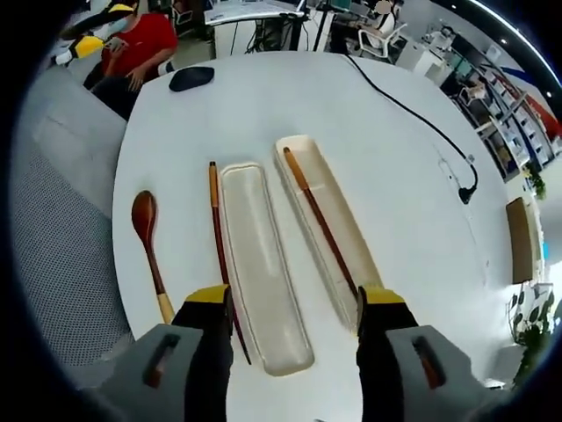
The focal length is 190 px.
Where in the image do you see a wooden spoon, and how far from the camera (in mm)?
(148, 242), 162 mm

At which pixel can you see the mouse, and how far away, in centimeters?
[191, 77], 26.6 centimeters

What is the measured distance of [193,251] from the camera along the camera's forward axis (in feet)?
0.572

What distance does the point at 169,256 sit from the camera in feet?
0.549

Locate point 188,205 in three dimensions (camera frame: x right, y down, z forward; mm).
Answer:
(-118, -1, 193)

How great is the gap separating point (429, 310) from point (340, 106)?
14.53 inches

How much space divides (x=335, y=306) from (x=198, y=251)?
0.506 ft

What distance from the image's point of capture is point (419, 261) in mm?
203

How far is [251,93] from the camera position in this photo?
11.17 inches

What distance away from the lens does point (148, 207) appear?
17.3cm

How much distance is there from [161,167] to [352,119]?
315 mm

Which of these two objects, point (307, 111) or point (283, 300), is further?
point (307, 111)

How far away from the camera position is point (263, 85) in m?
0.298

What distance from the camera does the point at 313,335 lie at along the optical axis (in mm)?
156

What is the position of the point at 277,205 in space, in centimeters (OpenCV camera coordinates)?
(-1.3, -0.1, 20.6)

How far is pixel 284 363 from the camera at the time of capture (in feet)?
0.457

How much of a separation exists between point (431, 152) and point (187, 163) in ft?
1.474

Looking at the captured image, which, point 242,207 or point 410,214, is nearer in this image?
point 242,207

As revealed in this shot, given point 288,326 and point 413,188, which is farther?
point 413,188
